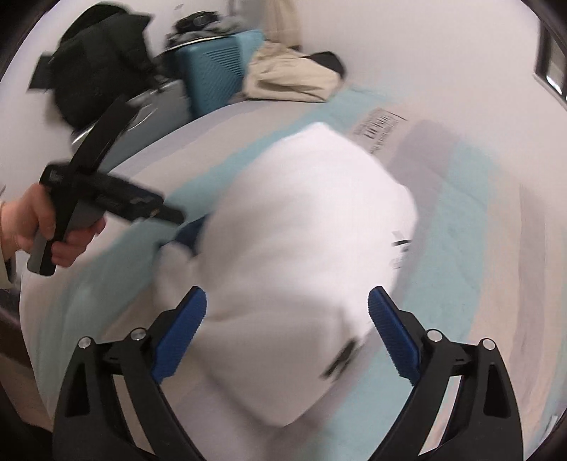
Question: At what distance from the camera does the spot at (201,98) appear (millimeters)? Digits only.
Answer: 644

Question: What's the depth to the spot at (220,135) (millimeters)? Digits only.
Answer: 528

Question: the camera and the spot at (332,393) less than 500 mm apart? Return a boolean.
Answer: True

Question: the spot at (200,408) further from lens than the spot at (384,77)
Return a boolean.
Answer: False

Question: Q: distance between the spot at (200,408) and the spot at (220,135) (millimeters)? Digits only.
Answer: 590

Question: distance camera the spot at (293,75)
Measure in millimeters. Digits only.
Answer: 618

